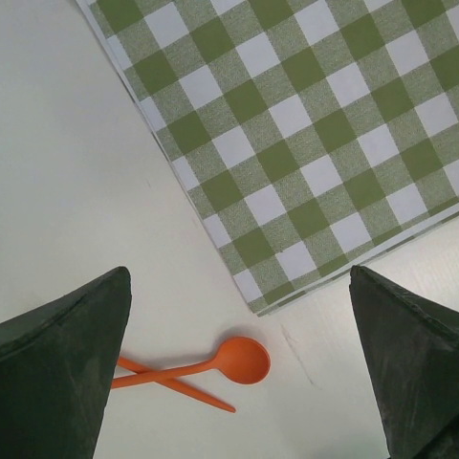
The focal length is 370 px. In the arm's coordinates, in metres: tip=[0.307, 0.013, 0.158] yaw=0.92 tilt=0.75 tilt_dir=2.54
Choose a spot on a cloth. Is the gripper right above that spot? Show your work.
Cloth: at (325, 129)
Spot straight below the gripper: (250, 230)
Offset right in the picture: about 0.057 m
Offset up in the picture: about 0.077 m
Picture right, in the arm's axes = (cos(yaw), sin(yaw)) = (cos(0.92), sin(0.92)) = (0.606, 0.796)
Picture up, in the arm's axes = (-sin(yaw), cos(yaw)) = (-0.796, 0.606)
Move = offset right * picture right + offset up * picture up = 0.057 * (0.606, 0.796) + 0.077 * (-0.796, 0.606) = (-0.027, 0.092) m
New position = tip + move = (0.307, 0.013) + (-0.027, 0.092) = (0.280, 0.105) m
Distance to move = sqrt((-0.027)^2 + 0.092^2) = 0.096 m
Lined up (within 0.02 m)? 0.096 >= 0.02, so no
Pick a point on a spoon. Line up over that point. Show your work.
Spoon: at (240, 358)
Spot straight below the gripper: (250, 230)
Offset right in the picture: about -0.008 m
Offset up in the picture: about -0.104 m
Picture right, in the arm's axes = (cos(yaw), sin(yaw)) = (cos(0.92), sin(0.92)) = (0.606, 0.796)
Picture up, in the arm's axes = (-sin(yaw), cos(yaw)) = (-0.796, 0.606)
Move = offset right * picture right + offset up * picture up = -0.008 * (0.606, 0.796) + (-0.104) * (-0.796, 0.606) = (0.078, -0.069) m
New position = tip + move = (0.307, 0.013) + (0.078, -0.069) = (0.385, -0.056) m
Distance to move = sqrt(0.078^2 + (-0.069)^2) = 0.104 m
Lined up before the move (within 0.02 m)? 0.104 >= 0.02, so no
